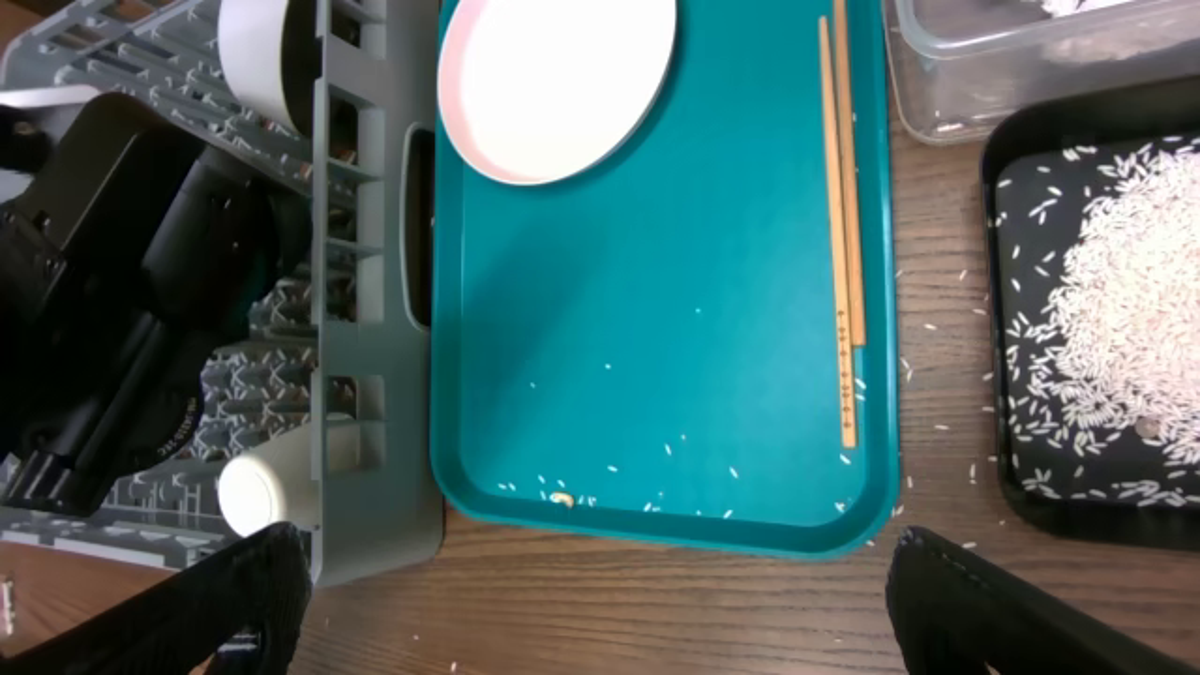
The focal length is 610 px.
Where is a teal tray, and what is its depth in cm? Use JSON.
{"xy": [634, 278], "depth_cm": 38.7}
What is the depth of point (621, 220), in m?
0.394
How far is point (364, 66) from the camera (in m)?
0.415
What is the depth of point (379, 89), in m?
0.425
